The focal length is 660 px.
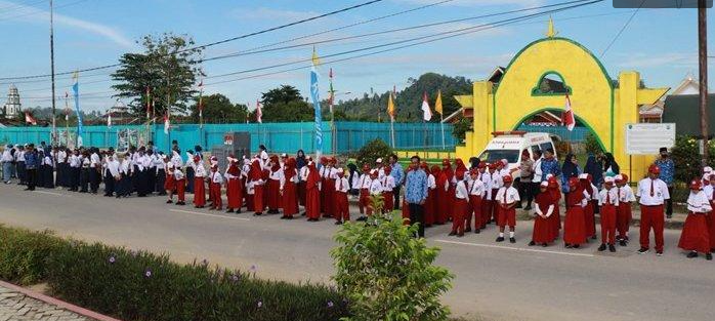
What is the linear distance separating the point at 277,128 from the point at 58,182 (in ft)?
54.1

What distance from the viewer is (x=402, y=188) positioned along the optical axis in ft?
65.8

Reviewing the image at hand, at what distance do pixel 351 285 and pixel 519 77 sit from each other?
17.8 m

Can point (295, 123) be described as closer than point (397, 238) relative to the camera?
No

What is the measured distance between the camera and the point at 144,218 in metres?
16.0

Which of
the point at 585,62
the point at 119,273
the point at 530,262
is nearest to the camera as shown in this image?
the point at 119,273

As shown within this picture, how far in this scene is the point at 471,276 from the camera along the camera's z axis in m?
9.48

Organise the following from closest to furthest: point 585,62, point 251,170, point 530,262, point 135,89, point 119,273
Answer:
point 119,273 < point 530,262 < point 251,170 < point 585,62 < point 135,89

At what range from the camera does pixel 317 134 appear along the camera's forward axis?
2023cm

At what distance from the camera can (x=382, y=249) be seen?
4754mm

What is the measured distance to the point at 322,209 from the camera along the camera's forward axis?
1648 cm

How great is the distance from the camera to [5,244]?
29.9ft

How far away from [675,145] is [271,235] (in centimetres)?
1099

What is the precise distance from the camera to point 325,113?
63.6 metres

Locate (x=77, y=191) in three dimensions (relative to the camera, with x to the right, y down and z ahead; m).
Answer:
(-9.91, 1.09, 23.30)

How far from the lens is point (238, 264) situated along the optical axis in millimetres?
10336

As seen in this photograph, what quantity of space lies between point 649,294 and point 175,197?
53.0ft

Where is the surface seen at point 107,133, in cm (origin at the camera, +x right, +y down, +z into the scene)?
(-1872, -199, 4922)

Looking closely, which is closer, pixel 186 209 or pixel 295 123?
pixel 186 209

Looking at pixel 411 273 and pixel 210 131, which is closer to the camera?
pixel 411 273

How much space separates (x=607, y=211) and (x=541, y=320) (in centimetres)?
500

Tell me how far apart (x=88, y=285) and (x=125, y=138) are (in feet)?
133

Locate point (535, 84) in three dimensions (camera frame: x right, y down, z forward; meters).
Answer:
(5.74, -2.45, 21.28)
